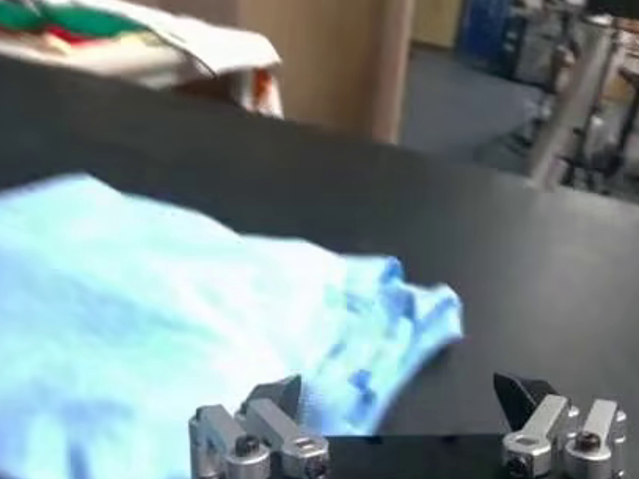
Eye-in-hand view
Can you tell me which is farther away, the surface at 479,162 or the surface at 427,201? The surface at 479,162
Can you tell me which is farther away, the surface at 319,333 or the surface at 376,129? The surface at 376,129
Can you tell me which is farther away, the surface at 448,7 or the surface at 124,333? The surface at 448,7
